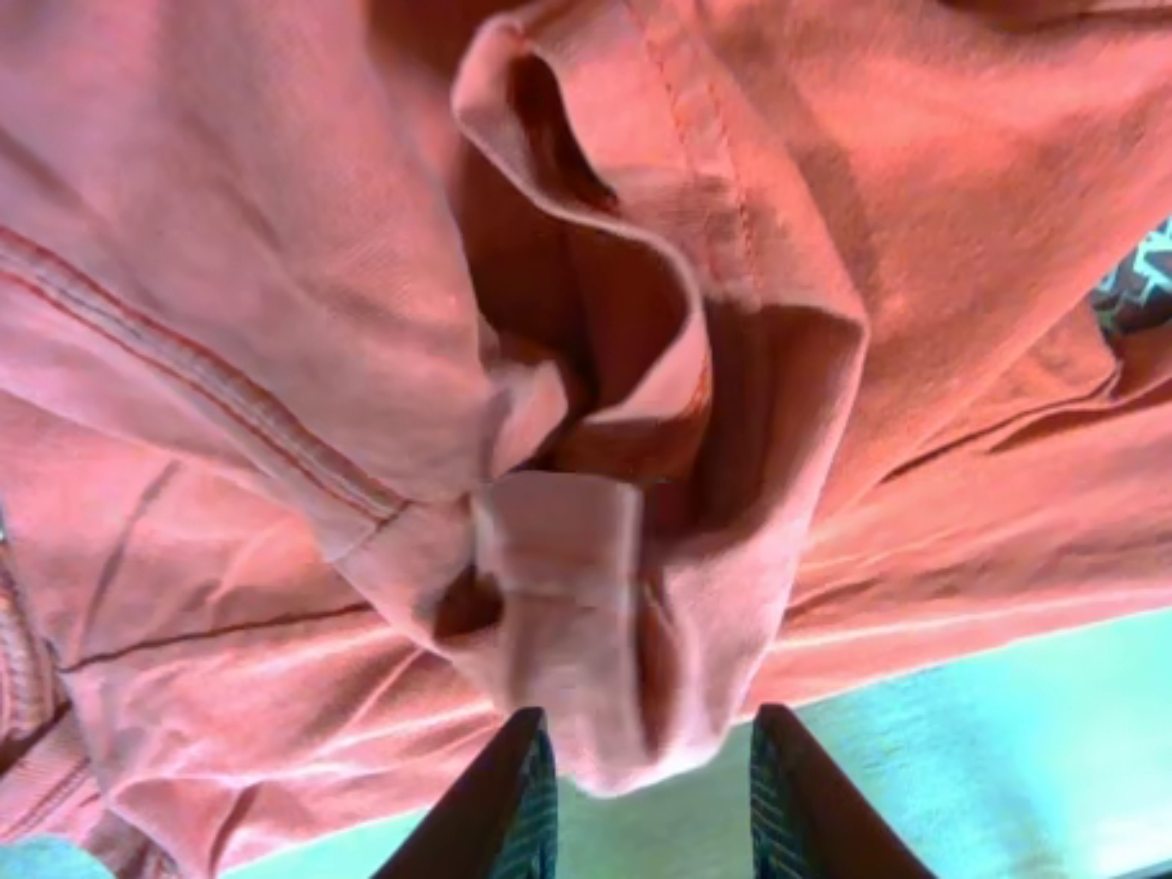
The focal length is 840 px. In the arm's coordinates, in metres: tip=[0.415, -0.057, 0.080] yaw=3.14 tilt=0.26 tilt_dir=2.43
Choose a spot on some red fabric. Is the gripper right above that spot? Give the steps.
Red fabric: pixel (517, 325)
Spot straight below the gripper: (606, 529)
Error right in the picture ≈ -0.010 m
Error up in the picture ≈ 0.021 m
Picture right, in the arm's axes = (cos(yaw), sin(yaw)) = (cos(3.14), sin(3.14)) = (-1.000, 0.002)
Picture up, in the arm's axes = (-sin(yaw), cos(yaw)) = (-0.002, -1.000)
Move = error right × picture right + error up × picture up = -0.010 × (-1.000, 0.002) + 0.021 × (-0.002, -1.000) = (0.010, -0.021) m
New position = tip + move = (0.415, -0.057) + (0.010, -0.021) = (0.425, -0.078) m
Distance to move = √(0.010² + (-0.021)²) = 0.023 m
Lined up (within 0.02 m)? 0.023 ≥ 0.02, so no
